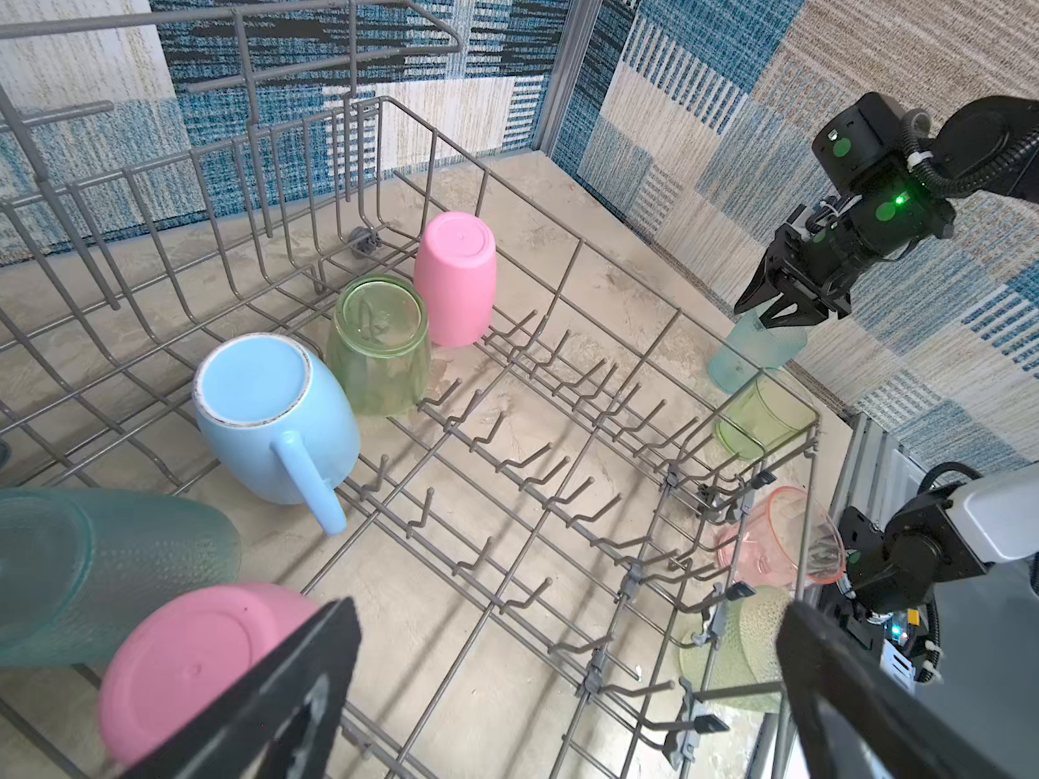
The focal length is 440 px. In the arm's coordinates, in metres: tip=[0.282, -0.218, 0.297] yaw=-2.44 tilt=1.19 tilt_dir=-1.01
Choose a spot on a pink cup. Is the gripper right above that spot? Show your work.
Pink cup: at (190, 661)
Spot straight below the gripper: (425, 729)
Offset right in the picture ≈ -0.108 m
Offset up in the picture ≈ 0.011 m
Picture right, in the arm's axes = (cos(yaw), sin(yaw)) = (cos(-2.44), sin(-2.44)) = (-0.764, -0.645)
Picture up, in the arm's axes = (-sin(yaw), cos(yaw)) = (0.645, -0.764)
Move = offset right × picture right + offset up × picture up = -0.108 × (-0.764, -0.645) + 0.011 × (0.645, -0.764) = (0.090, 0.061) m
New position = tip + move = (0.282, -0.218) + (0.090, 0.061) = (0.372, -0.157) m
Length of the move = √(0.090² + 0.061²) = 0.109 m
Lined up (within 0.02 m)? 0.109 ≥ 0.02, so no
